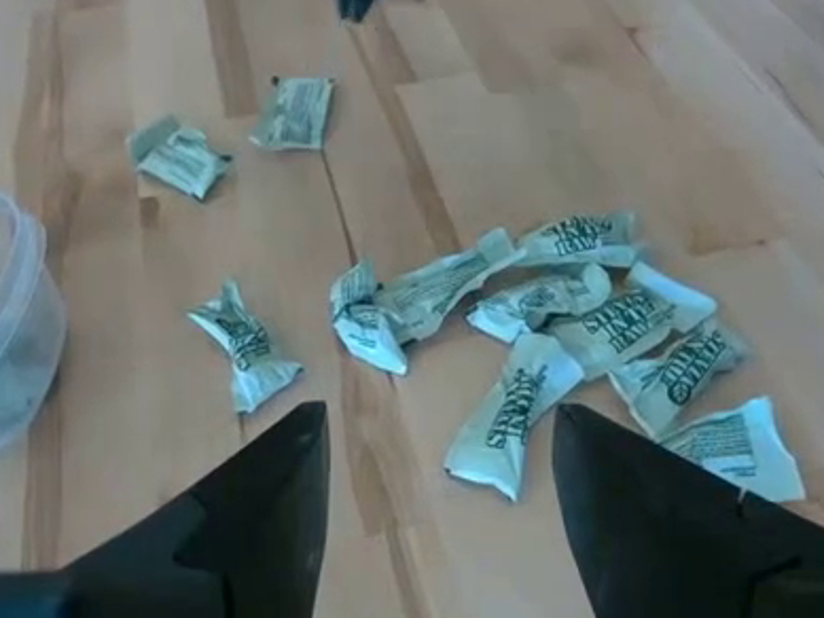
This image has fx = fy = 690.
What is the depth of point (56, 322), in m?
0.26
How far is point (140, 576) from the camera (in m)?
0.06
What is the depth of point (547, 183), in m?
0.30
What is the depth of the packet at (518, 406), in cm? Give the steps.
True size: about 5.7 cm
Edge pixels: (478, 484), (554, 340)
Apparent size = sqrt((554 - 478)^2 + (484 - 340)^2) = 163 px
Distance = focal length * true size / apparent size = 690 * 5.7 / 163 = 24.1 cm
